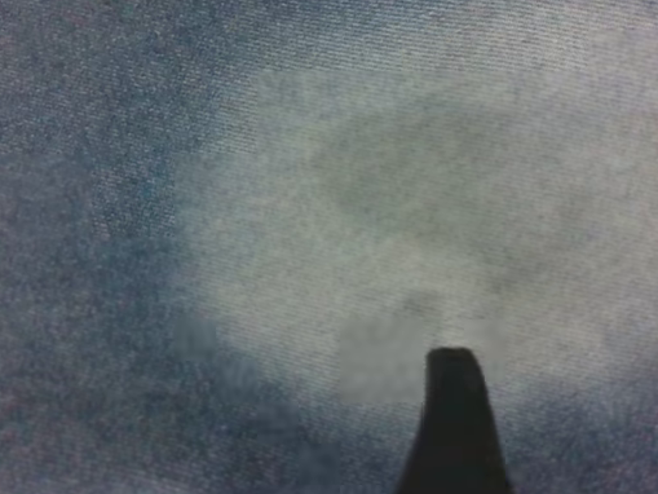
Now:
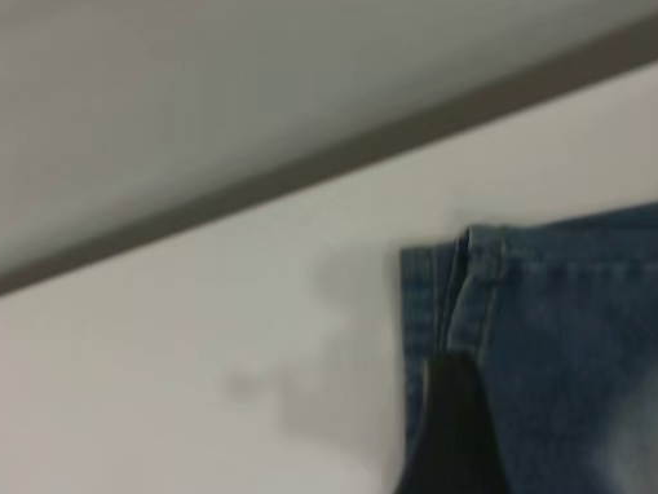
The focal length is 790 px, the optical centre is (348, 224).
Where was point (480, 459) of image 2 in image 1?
on the gripper
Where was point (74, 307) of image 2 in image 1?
out of view
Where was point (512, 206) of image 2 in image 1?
out of view
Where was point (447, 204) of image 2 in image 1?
out of view
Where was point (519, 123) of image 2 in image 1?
out of view
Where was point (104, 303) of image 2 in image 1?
out of view
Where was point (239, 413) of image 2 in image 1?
out of view
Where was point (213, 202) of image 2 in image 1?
out of view
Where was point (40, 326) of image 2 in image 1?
out of view
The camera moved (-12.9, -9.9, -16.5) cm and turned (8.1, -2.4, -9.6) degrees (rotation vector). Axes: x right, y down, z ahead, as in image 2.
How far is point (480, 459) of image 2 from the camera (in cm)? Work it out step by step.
Match in image 1: it moves with the camera, so can't triangulate
Depth by eye ≈ 9.3 cm
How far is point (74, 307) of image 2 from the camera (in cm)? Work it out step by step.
Match in image 1: out of view, so can't triangulate
Depth by eye ≈ 40.5 cm
